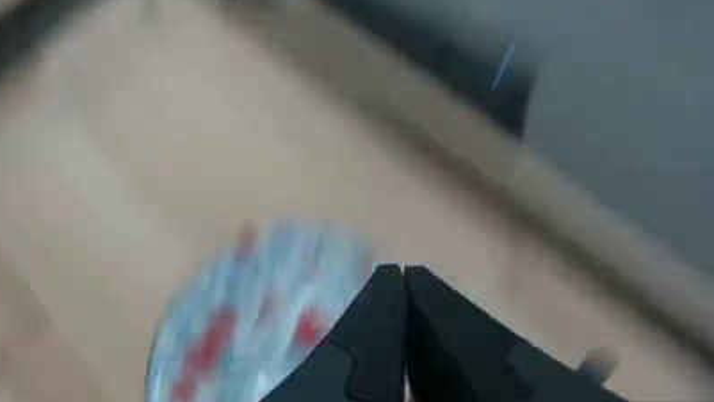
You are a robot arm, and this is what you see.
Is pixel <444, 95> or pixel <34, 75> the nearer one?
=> pixel <444, 95>
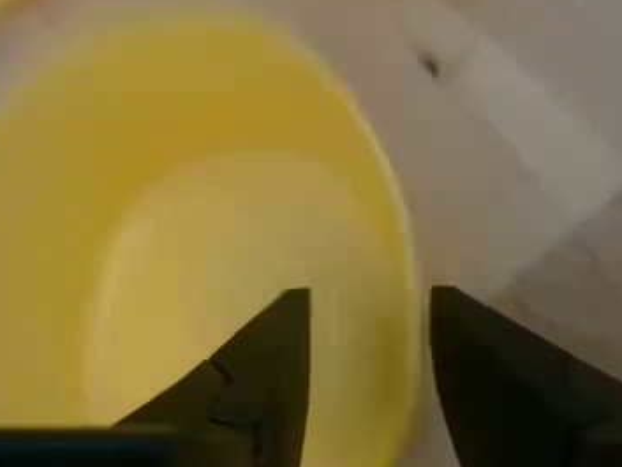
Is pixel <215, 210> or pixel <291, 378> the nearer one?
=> pixel <291, 378>
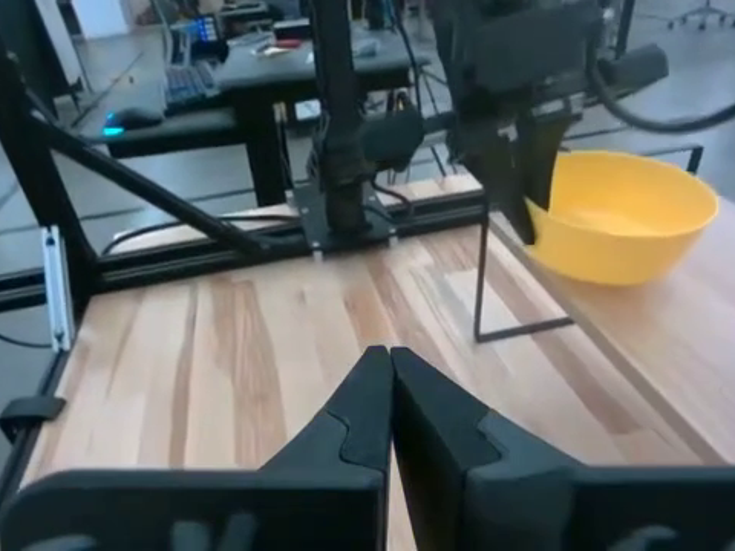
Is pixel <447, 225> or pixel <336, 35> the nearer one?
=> pixel <336, 35>
